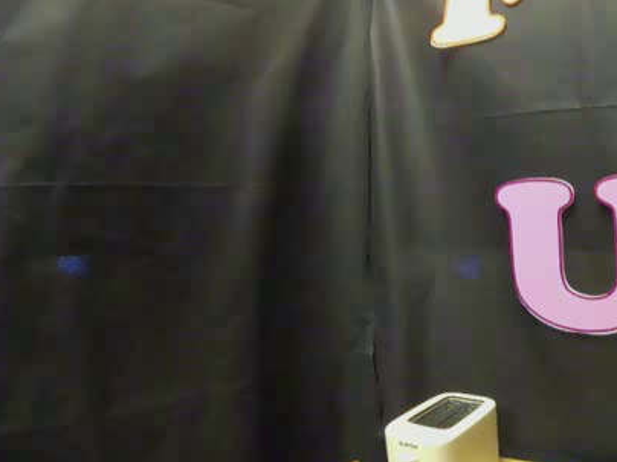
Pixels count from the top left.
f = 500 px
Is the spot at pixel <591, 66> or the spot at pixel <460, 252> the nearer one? the spot at pixel <591, 66>
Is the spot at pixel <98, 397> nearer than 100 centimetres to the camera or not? yes
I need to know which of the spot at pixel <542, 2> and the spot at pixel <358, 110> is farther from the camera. the spot at pixel <358, 110>
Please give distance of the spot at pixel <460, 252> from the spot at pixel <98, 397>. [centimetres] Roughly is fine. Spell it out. sixty-eight centimetres
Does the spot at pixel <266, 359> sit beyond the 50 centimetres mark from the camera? yes
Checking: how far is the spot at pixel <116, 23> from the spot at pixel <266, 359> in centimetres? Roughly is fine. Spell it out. sixty-nine centimetres
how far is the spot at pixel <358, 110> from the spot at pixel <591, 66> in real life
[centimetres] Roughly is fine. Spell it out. fifty-two centimetres
